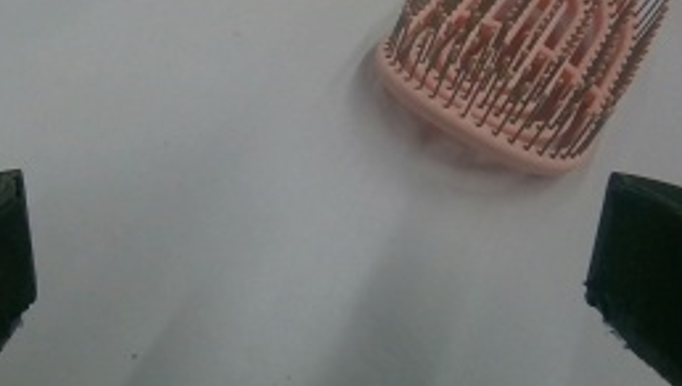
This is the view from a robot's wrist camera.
Q1. By what amount is the spot at pixel (313, 178) deeper than the spot at pixel (54, 363), in inches? Digits only.
A1. 1.7

Q2. Estimate how far the spot at pixel (162, 382) lies from the spot at pixel (241, 93) in the physical scene. Report lengths in inches. Digits only.
A2. 3.5

Q3. How far apart are the spot at pixel (516, 183) and the spot at pixel (54, 363) in real space, point to point, in inches? Digits only.
A3. 5.5

Q4. Tell me the distance from the camera to the spot at pixel (516, 183). Report lengths in inches. Digits only.
A4. 7.3

Q5. How far is the spot at pixel (384, 152) from where the picture was taken, in inches? Digits only.
A5. 7.1

